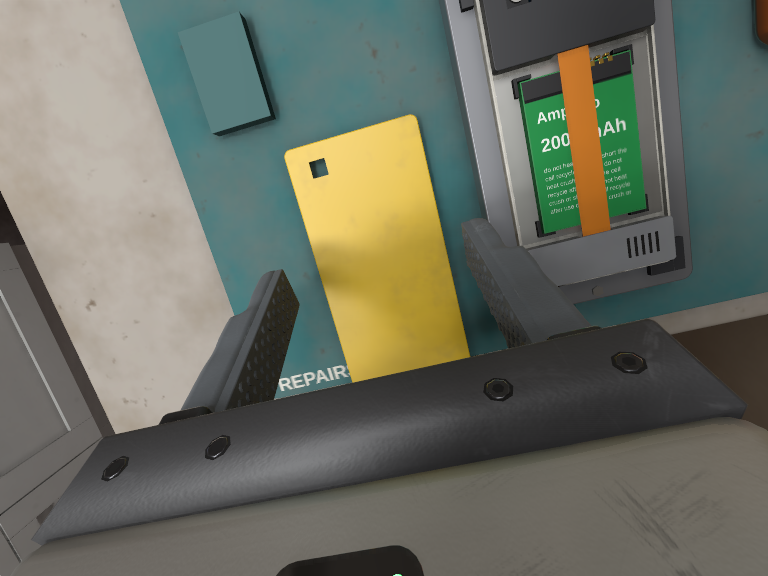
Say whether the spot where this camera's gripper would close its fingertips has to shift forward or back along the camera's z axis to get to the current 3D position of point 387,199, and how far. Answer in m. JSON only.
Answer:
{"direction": "forward", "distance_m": 0.019}

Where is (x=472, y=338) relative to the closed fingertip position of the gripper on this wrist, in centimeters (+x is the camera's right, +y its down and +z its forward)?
(5.1, 3.7, 3.8)

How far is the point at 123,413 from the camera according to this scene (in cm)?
21.7

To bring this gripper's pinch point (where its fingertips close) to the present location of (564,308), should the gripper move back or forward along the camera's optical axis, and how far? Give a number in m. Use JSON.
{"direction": "back", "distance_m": 0.065}

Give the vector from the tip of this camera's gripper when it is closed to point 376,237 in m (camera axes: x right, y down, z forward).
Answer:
(0.000, -0.016, 0.024)

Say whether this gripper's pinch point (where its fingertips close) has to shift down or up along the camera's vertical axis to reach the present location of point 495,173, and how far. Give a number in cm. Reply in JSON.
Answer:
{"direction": "up", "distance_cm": 4.2}

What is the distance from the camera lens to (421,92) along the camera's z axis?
16.5 cm

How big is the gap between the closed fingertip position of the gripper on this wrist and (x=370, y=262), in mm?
27

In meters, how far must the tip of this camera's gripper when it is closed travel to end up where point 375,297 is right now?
0.034

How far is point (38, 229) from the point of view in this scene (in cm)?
19.3

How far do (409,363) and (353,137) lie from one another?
11.8 centimetres

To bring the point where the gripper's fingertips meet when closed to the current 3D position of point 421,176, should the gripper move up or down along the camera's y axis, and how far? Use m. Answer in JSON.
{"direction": "up", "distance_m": 0.044}

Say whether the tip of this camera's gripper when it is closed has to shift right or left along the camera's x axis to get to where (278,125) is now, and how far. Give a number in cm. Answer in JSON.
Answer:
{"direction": "left", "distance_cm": 4.8}

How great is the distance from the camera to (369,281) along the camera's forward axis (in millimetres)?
181

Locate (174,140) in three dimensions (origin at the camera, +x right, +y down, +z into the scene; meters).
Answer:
(-0.104, -0.073, 0.175)

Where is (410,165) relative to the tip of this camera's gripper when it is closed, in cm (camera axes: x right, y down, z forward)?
(1.6, -4.9, 1.5)

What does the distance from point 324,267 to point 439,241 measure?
60mm

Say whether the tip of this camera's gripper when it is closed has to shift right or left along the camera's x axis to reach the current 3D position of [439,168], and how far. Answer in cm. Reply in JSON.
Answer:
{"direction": "right", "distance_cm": 3.1}

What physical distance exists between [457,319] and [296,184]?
106 millimetres

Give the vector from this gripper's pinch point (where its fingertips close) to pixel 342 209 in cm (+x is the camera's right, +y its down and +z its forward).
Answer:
(-1.7, -2.9, 2.1)
